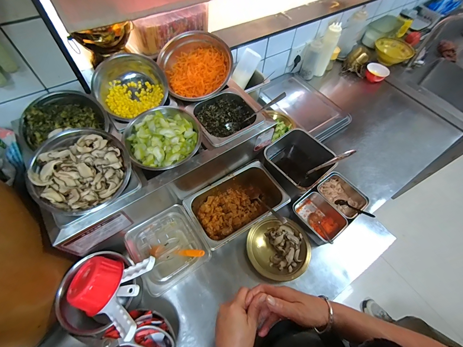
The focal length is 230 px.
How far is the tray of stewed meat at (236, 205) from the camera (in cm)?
66.5
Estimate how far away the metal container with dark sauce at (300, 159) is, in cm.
74.1
